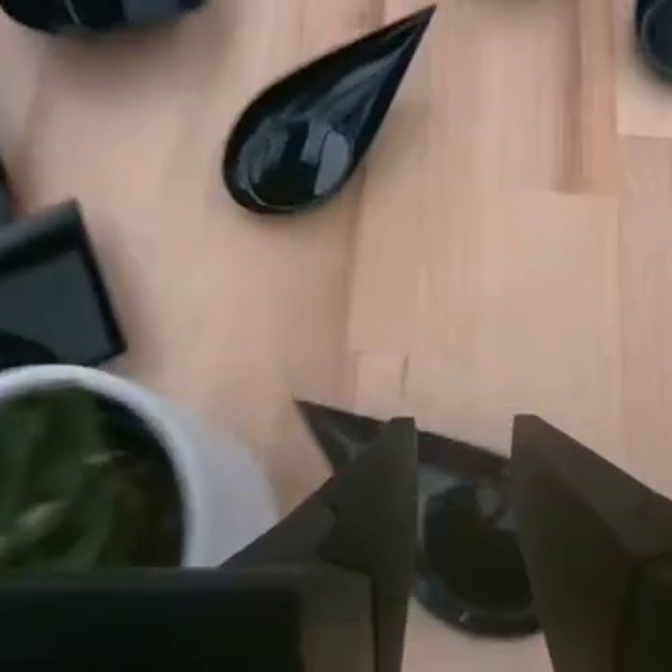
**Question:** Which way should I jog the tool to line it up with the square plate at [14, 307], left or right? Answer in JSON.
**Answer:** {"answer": "left"}

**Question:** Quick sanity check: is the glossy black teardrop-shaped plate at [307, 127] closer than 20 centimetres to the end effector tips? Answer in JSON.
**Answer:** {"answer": true}

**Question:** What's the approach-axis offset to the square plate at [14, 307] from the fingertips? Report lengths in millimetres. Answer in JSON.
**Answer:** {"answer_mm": 107}

